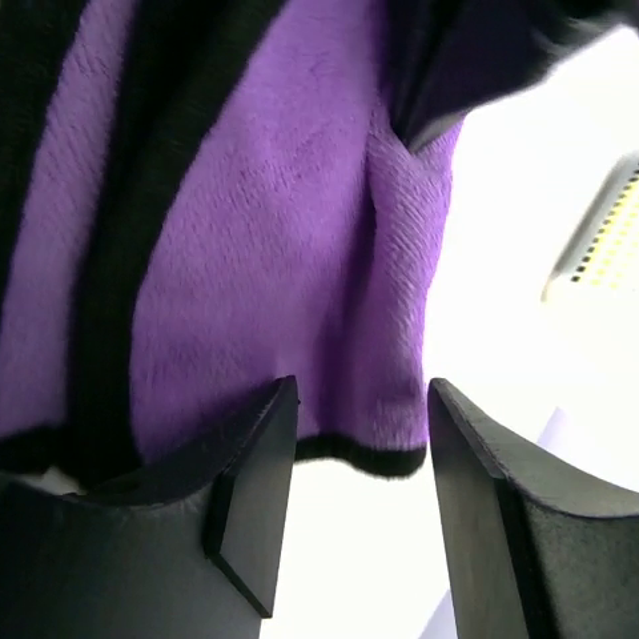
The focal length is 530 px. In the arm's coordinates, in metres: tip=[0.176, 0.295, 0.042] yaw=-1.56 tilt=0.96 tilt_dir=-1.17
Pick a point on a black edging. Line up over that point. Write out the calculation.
Black edging: pixel (31, 36)
Where the gripper would land: (309, 365)
Error right in the image ~ -0.050 m
Error up in the image ~ 0.090 m
Image right, in the arm's axes = (cos(yaw), sin(yaw)) = (cos(-1.56), sin(-1.56)) = (0.011, -1.000)
Image up, in the arm's axes = (-sin(yaw), cos(yaw)) = (1.000, 0.011)
Move = error right * image right + error up * image up = -0.050 * (0.011, -1.000) + 0.090 * (1.000, 0.011) = (0.089, 0.051) m
Target = tip + move = (0.176, 0.295) + (0.089, 0.051) = (0.265, 0.346) m
Distance to move = sqrt(0.089**2 + 0.051**2) = 0.103 m
Already lined up (within 0.02 m)? 0.103 >= 0.02, so no
